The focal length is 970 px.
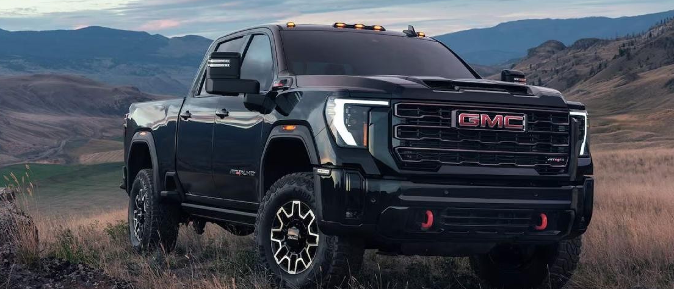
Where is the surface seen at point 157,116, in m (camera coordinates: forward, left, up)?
(9.76, 1.80, 0.28)

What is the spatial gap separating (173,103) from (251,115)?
200 centimetres

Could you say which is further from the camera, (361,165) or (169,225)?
(169,225)

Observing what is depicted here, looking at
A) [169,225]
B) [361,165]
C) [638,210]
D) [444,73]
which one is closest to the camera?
[361,165]

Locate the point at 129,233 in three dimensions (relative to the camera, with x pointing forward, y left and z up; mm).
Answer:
(10859, 2315, -1000)

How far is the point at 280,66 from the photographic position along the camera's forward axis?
305 inches

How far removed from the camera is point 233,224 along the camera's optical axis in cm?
880

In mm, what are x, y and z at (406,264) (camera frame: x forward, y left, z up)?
(9251, -666, -1159)

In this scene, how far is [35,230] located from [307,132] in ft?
9.94

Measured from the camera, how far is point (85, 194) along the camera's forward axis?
55150 millimetres

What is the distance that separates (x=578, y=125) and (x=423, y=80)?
125cm

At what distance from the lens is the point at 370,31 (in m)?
8.59

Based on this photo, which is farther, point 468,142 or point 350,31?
point 350,31

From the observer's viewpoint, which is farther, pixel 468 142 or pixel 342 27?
pixel 342 27

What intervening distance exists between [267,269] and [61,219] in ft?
23.4

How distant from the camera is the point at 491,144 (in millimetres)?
6540

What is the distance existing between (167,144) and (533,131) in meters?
4.07

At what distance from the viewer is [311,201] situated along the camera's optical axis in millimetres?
6634

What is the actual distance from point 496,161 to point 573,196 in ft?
2.29

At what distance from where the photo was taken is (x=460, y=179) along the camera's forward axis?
6447 millimetres

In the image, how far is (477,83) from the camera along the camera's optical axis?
6.62 metres

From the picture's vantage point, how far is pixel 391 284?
805cm

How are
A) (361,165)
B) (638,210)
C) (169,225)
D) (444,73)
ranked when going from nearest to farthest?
(361,165), (444,73), (169,225), (638,210)
